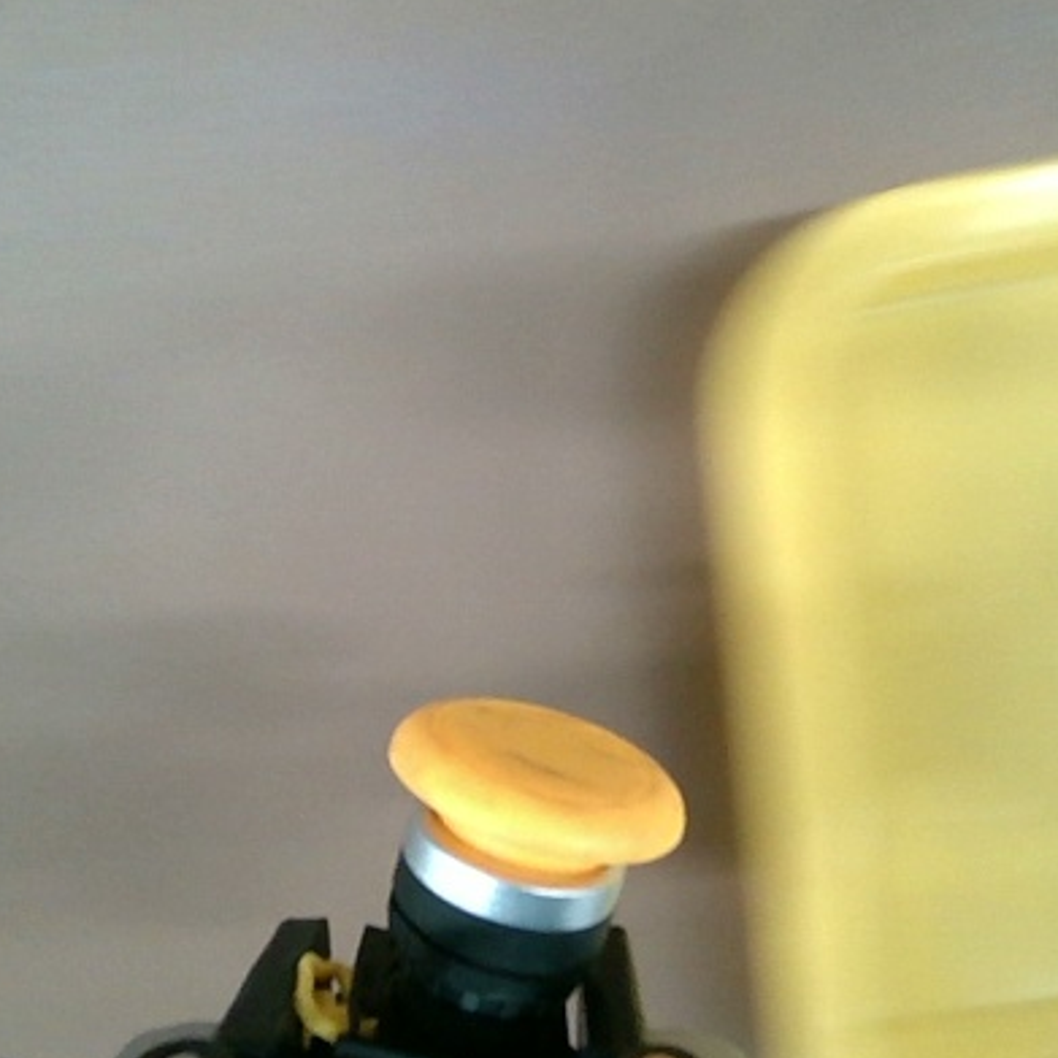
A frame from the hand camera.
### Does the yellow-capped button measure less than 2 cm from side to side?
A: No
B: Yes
A

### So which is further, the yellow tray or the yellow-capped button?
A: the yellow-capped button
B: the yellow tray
B

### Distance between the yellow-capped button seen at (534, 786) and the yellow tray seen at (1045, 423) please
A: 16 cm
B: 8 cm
A

